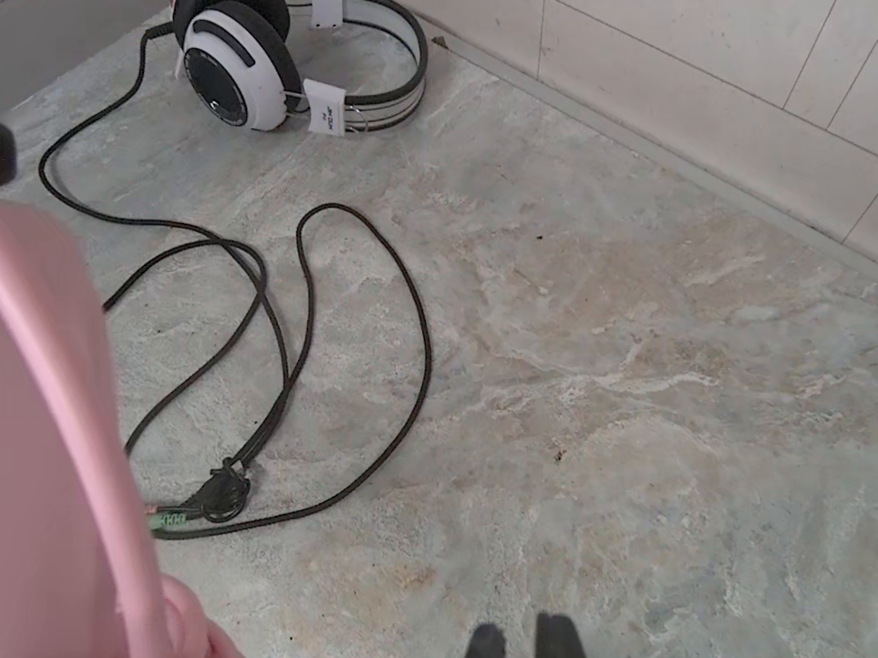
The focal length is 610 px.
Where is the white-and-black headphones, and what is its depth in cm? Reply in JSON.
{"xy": [227, 3], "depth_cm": 50.9}
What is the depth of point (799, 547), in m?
0.409
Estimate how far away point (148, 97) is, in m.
0.589
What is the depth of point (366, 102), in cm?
53.2
